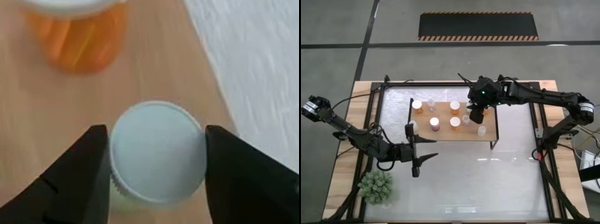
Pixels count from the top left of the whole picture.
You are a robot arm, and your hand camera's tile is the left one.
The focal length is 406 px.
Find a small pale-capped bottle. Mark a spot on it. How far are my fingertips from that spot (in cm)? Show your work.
Where the fingertips would meet: at (167, 148), depth ≈ 10.9 cm
Small pale-capped bottle: at (157, 153), depth ≈ 10.1 cm
Forward = object depth - fingertip depth = 10.1 - 10.9 = -0.8 cm
Right of the fingertips ≈ -0.3 cm
Down from the fingertips ≈ 0.0 cm
Straight-line distance = √(forward² + right² + down²) = √((-0.8)² + (-0.3)² + 0.0²) = 0.9 cm
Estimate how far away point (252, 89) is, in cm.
33.1
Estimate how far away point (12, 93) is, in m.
0.169
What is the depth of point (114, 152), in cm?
10.0
